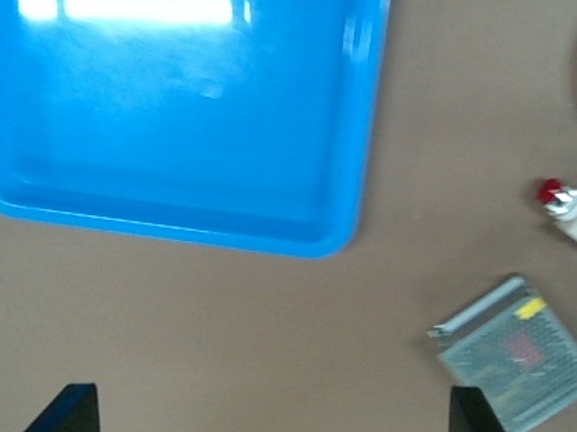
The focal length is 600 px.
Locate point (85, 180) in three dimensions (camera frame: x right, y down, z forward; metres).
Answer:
(-0.183, -0.032, 0.543)

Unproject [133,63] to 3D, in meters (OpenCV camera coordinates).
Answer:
(-0.133, -0.131, 0.512)

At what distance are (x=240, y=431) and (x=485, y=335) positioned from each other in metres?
0.26

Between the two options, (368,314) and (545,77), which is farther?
(368,314)

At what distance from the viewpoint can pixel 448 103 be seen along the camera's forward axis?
0.50 metres

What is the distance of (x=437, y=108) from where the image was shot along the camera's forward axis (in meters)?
0.50

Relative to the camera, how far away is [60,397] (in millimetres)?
145

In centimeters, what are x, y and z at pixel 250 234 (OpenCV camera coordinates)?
(-3.3, 1.6, 52.0)

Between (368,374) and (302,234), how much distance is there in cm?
15.9

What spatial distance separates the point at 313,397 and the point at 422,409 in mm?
107

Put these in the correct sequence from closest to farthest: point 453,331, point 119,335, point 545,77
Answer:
point 545,77 < point 453,331 < point 119,335

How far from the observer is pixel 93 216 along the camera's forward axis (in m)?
0.52

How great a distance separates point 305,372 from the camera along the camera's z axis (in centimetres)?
57.9

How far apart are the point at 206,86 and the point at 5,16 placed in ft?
0.58

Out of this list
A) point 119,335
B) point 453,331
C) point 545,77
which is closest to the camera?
point 545,77

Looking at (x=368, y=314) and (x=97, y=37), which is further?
(x=368, y=314)

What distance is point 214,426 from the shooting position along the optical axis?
603 mm

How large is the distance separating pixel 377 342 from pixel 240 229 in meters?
0.17

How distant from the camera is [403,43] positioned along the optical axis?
491 mm

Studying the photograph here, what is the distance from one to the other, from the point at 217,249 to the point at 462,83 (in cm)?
26.2

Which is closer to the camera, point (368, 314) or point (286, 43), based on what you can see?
point (286, 43)

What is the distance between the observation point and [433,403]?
0.58m

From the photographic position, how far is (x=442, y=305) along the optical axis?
550 millimetres
